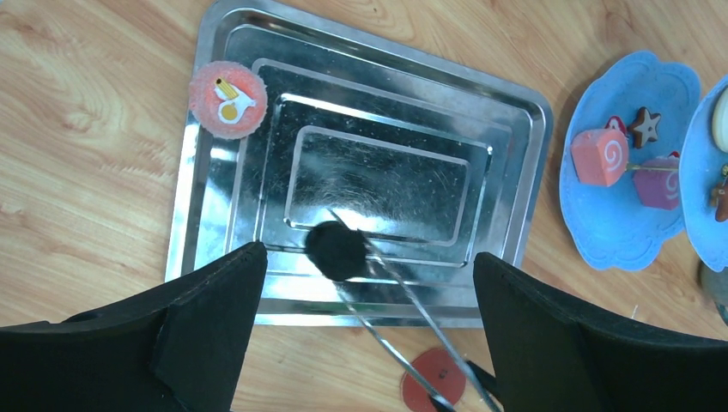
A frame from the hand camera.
Toward the pink sugared disc at (228, 70): must the steel tray at (400, 139) shift left or right in the frame?
A) left
B) right

A

Which way along the image's horizontal axis does the pink sugared disc at (228, 70) need to go to meet the red coaster at (433, 364)? Choose left or right.
A) right
B) left

A

Does sliding the pink sugared disc at (228, 70) across to the red coaster at (433, 364) bring it closer to the camera or take it farther from the camera?
A) closer
B) farther

B

With an aperture of 7 cm, is the gripper too narrow for the pink sugared disc at (228, 70)?
A) No
B) Yes

A

Down or up in the picture: which way must the red coaster at (433, 364) go to end up at the steel tray at (400, 139)?
A) up
B) down

A

In screen terms, is the red coaster at (433, 364) up or down from the black disc at (335, 242)?
A) up
B) down

B

